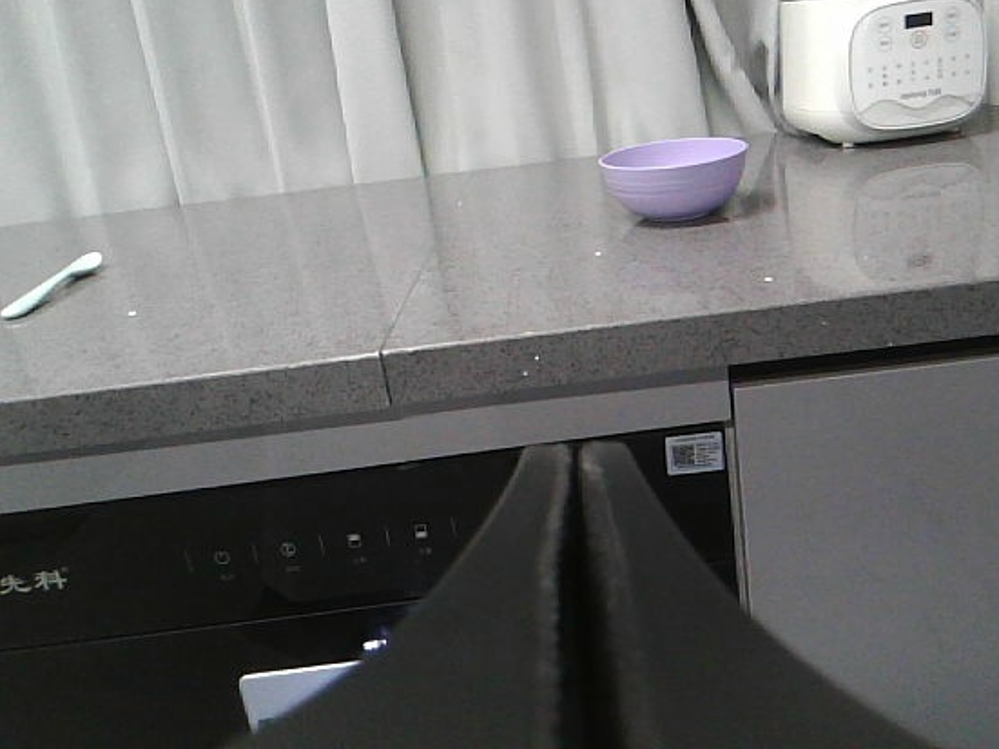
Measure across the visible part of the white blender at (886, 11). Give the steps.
Real size ≈ 21.7 cm
Opposite edges: (780, 11), (981, 11)
Size in pixels = 981 − 780 = 201 px
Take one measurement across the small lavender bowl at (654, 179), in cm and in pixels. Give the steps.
Real size ≈ 11.7 cm
Opposite edges: (604, 179), (738, 179)
Size in pixels = 738 − 604 = 134 px
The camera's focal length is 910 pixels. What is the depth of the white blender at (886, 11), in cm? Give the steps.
Distance from the camera = focal length × real size / size in pixels = 910 × 21.7 / 201 = 98.2 cm
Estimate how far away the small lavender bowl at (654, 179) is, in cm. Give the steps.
Distance from the camera = focal length × real size / size in pixels = 910 × 11.7 / 134 = 79.5 cm
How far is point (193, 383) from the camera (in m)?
0.59
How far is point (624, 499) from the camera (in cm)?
10.0
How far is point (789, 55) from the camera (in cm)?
107.8
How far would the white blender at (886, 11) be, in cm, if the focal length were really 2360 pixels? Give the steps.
Distance from the camera = focal length × real size / size in pixels = 2360 × 21.7 / 201 = 254.8 cm
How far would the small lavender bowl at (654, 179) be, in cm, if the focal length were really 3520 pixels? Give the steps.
Distance from the camera = focal length × real size / size in pixels = 3520 × 11.7 / 134 = 307.3 cm
